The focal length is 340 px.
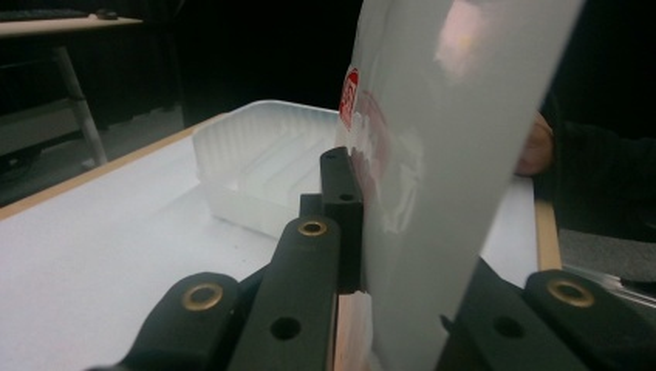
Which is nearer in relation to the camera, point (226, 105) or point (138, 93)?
point (226, 105)

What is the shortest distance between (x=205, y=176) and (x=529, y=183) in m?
0.414

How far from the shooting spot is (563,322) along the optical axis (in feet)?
0.178

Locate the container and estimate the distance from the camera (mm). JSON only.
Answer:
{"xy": [263, 166], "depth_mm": 401}

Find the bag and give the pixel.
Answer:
[432,178]

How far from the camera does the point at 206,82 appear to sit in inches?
55.62

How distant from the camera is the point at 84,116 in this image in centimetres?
153.3

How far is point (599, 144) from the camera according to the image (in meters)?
0.401

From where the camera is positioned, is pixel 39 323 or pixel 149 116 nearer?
pixel 39 323

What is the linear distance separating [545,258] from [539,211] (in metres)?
0.094

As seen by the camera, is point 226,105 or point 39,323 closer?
point 39,323

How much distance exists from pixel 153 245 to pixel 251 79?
1.139 metres

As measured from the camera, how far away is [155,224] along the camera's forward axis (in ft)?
1.158

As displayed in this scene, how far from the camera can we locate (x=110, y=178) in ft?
1.423

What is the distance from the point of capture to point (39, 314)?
0.841 ft

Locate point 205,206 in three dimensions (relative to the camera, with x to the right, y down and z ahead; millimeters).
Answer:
(-141, 23, 384)

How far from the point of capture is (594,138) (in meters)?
0.402

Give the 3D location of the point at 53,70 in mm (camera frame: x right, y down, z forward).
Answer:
(-1160, -488, 1406)

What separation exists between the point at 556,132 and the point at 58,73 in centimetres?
180.8
